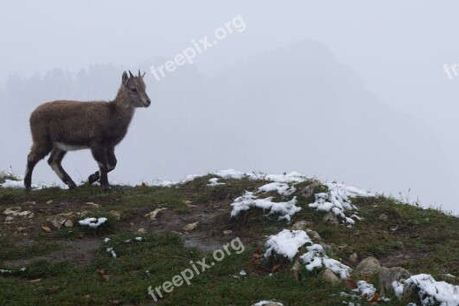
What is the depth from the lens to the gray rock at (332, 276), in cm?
839.8
